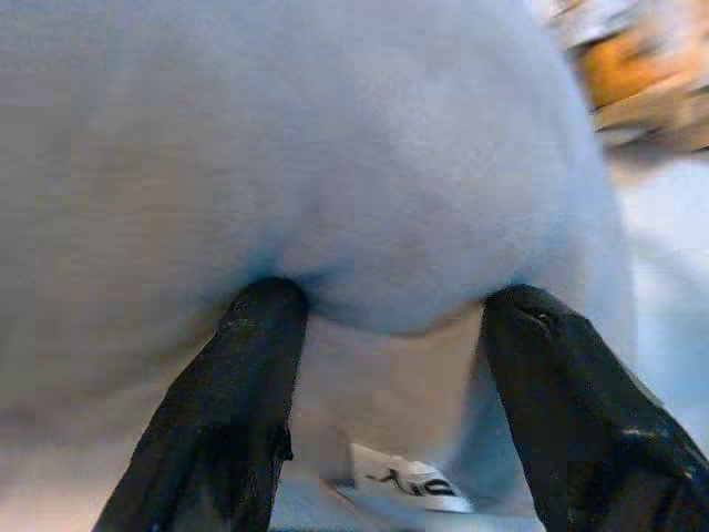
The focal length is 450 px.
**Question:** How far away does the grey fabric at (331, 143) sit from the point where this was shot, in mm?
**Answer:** 77

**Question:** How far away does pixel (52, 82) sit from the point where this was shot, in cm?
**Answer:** 6.8

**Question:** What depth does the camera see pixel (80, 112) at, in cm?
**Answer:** 6.9

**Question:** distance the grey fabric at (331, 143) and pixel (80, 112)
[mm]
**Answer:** 39

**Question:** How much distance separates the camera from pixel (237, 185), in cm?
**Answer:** 7.6

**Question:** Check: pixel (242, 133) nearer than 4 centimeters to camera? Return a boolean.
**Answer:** false

